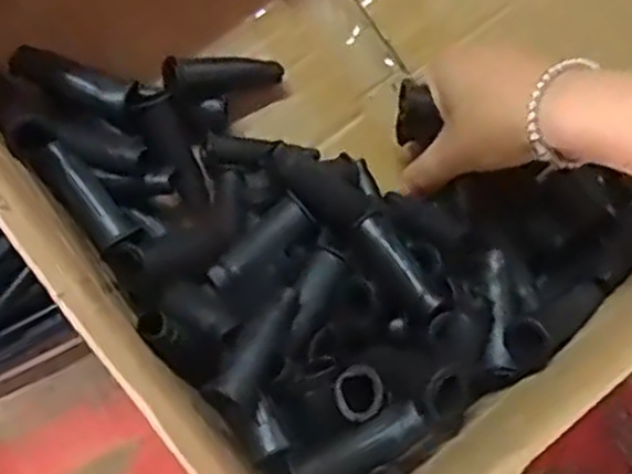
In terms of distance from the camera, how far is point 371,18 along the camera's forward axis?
48.0cm

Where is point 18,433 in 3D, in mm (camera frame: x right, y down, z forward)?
(-168, 111, 469)

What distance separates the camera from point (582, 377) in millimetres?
341

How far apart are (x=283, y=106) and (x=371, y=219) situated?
0.096m

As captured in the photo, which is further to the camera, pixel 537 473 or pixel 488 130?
pixel 537 473

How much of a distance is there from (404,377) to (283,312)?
6.5cm

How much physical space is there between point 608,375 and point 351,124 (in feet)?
0.697

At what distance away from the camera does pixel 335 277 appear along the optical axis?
1.324ft

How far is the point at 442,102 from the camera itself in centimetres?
41.4

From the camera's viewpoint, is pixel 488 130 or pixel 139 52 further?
pixel 139 52

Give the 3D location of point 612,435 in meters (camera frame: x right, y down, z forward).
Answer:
(0.169, 0.113, 0.462)

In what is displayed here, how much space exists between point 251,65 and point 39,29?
0.390 ft

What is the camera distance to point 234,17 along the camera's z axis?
471 millimetres

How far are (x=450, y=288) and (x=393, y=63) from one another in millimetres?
149

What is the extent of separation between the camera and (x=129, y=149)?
0.402 metres

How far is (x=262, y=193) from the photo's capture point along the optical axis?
1.386 feet

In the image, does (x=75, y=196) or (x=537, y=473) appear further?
(x=537, y=473)

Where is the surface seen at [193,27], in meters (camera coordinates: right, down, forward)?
(-0.070, -0.121, 0.469)

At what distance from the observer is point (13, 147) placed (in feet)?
1.299

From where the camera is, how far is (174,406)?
0.298m

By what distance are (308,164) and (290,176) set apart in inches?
0.45
